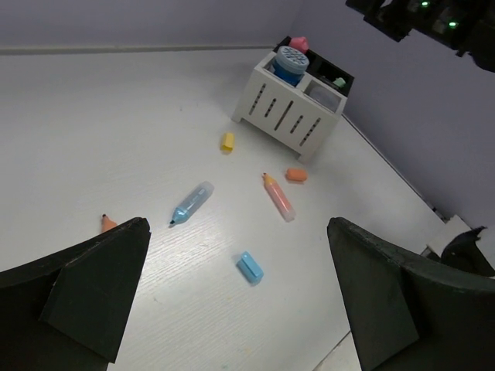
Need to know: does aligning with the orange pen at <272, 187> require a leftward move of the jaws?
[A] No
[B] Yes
A

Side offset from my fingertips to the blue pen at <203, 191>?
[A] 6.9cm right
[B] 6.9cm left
B

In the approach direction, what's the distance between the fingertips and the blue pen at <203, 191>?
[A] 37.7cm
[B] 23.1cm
B

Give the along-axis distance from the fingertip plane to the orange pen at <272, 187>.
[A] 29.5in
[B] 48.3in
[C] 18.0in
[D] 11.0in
D

